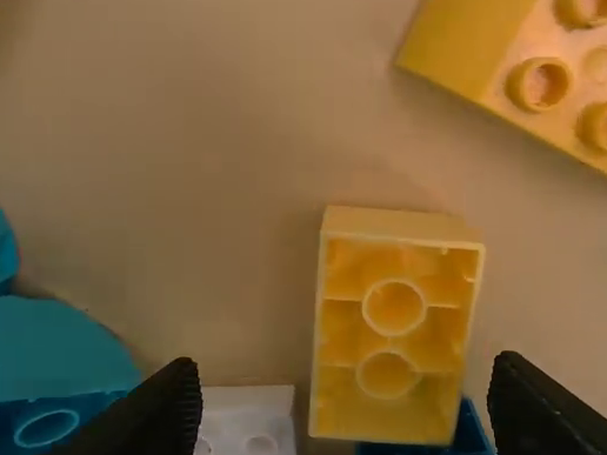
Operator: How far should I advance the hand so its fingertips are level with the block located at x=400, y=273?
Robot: ~0.011 metres
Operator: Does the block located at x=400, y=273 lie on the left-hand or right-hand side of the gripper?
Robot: right
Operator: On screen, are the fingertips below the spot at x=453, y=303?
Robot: yes
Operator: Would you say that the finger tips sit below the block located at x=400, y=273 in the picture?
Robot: yes
